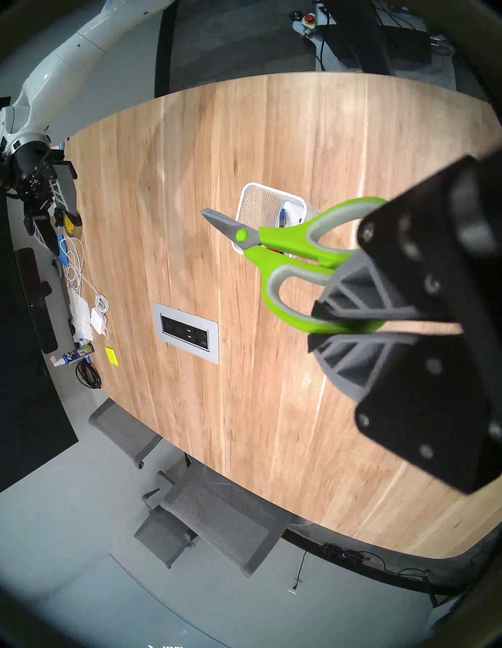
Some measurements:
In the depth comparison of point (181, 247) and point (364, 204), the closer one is point (364, 204).
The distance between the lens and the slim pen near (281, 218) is 15.6in.
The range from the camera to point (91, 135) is 24.5in.
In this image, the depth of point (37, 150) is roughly 11.2in.
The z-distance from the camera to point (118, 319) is 34.2in.
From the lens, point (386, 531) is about 20.8in away.
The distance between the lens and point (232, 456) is 30.1in.
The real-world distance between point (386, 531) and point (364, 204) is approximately 30.9in.
